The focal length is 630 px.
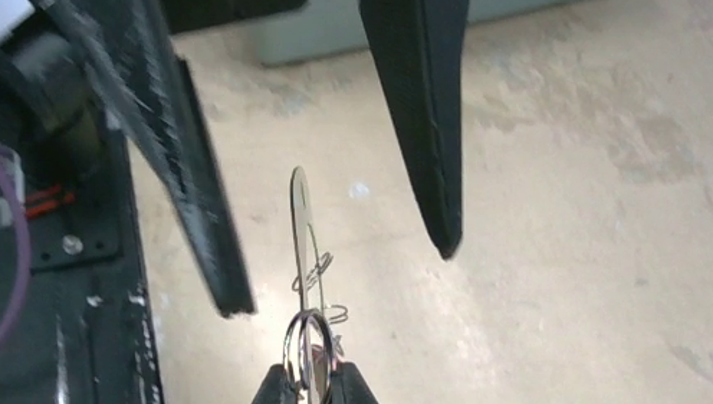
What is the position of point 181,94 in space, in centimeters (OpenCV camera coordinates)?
(-3.2, -2.0, 11.5)

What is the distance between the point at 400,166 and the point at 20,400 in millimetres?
339

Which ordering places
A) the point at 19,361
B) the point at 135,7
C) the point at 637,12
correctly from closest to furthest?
the point at 135,7 < the point at 19,361 < the point at 637,12

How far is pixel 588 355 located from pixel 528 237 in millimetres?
103

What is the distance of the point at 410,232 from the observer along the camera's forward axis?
1.649 ft

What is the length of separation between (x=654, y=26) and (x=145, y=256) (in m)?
0.55

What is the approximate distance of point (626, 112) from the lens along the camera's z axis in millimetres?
594

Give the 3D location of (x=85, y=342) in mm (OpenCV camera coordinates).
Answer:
(-192, 100, 427)

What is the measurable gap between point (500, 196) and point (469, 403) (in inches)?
7.10

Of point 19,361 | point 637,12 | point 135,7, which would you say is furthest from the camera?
point 637,12

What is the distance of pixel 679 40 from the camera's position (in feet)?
2.15

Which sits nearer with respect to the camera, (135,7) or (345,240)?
(135,7)

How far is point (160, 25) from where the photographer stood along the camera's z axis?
112 millimetres

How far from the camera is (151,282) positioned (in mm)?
462

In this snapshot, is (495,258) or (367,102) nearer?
(495,258)

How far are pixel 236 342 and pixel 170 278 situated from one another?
0.244ft

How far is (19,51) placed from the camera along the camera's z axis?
0.38m

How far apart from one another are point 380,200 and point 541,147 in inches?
6.19

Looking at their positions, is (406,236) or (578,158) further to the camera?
(578,158)

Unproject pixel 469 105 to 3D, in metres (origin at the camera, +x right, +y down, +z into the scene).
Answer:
(0.102, -0.087, 0.584)

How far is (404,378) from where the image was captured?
435 mm

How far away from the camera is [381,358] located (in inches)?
17.40

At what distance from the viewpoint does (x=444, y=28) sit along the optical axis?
0.397 feet
